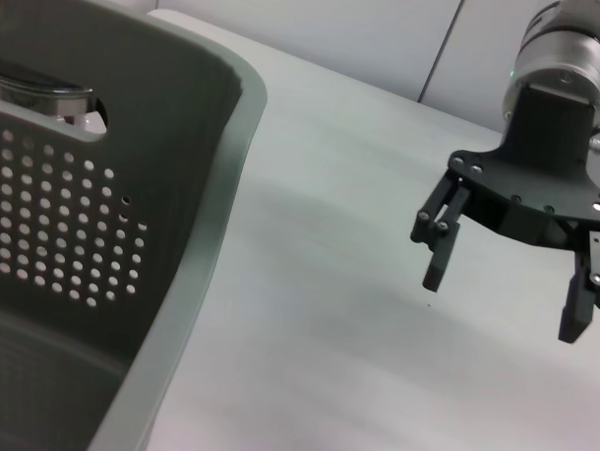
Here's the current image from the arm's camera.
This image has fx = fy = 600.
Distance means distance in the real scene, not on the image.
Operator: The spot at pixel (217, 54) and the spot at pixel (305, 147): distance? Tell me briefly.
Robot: Roughly 37.9 centimeters in a straight line.
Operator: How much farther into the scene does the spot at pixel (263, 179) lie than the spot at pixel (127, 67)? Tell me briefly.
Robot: Something like 29.1 centimeters.
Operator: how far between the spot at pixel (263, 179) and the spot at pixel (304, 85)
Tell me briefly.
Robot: Around 24.5 centimeters, point to point.
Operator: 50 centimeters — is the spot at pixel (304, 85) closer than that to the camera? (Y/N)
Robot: N
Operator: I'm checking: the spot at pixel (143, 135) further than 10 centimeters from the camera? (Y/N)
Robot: Y
